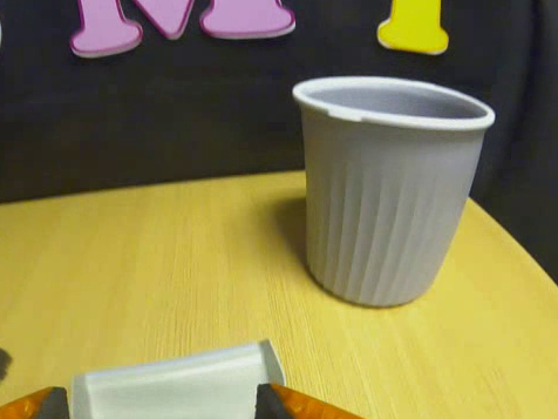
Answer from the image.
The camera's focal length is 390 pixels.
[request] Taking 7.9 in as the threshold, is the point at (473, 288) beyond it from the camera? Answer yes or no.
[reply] Yes
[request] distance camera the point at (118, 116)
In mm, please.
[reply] ~399 mm
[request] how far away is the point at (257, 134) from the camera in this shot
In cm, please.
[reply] ~47.6 cm
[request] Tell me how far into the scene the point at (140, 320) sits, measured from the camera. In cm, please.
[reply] ~32.6 cm
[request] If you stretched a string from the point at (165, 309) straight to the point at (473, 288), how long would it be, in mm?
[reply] ~331 mm
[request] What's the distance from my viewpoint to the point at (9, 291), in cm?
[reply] ~33.8 cm
